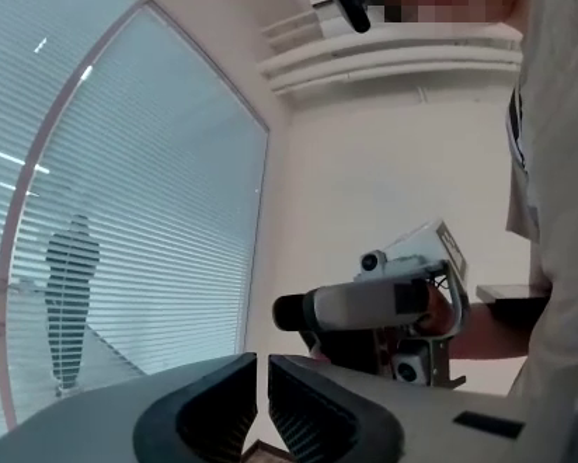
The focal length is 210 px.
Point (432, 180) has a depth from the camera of 4.5 ft.
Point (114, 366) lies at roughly 1.5 ft from the camera.
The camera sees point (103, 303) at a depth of 1.5 ft.
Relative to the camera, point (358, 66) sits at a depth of 4.3 ft.
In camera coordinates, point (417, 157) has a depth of 4.7 ft.
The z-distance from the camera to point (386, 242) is 4.4 ft.
